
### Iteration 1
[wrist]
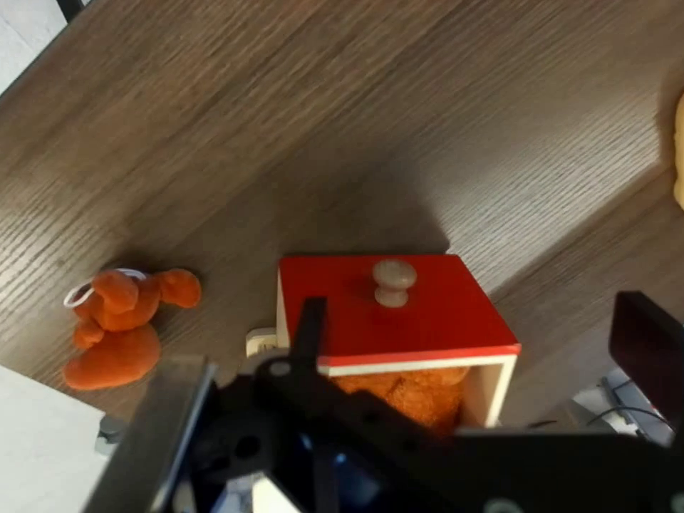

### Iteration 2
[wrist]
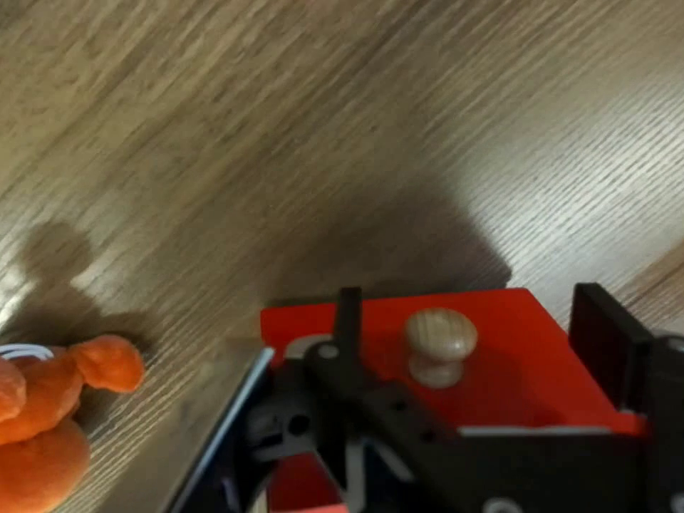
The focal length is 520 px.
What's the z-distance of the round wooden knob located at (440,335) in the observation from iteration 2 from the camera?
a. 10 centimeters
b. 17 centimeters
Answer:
b
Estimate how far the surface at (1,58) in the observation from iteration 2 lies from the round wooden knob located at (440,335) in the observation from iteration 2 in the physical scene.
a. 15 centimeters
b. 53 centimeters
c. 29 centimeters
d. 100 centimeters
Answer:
a

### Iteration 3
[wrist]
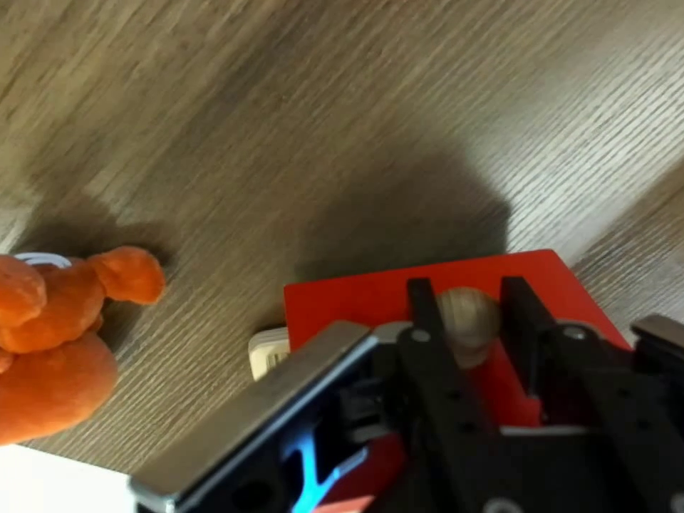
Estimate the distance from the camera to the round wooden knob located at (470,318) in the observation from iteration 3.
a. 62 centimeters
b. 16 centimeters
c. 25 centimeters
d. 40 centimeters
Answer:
b
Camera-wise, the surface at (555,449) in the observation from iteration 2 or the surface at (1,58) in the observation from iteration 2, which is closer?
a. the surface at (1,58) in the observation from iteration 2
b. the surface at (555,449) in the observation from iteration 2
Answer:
b
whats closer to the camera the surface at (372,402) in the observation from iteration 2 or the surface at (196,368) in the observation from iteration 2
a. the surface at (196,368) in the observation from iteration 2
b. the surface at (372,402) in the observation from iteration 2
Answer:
b
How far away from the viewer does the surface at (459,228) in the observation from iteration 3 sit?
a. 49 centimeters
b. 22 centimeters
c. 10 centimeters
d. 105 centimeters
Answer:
b
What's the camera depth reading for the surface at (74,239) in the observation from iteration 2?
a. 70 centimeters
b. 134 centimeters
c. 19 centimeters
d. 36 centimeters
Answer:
c
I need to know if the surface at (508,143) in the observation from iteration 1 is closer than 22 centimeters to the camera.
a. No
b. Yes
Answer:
a
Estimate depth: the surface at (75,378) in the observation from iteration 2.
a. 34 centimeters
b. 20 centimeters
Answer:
b
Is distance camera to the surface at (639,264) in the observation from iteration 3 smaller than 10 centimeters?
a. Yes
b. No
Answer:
b
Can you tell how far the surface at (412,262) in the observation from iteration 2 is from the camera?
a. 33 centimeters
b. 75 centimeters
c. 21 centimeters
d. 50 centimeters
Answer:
c
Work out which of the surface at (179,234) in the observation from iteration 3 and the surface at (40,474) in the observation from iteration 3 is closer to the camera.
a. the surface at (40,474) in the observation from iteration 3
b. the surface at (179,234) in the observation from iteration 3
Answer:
b
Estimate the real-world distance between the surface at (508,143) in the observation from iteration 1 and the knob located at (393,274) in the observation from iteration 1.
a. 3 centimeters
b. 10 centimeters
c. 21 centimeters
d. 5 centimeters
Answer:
b
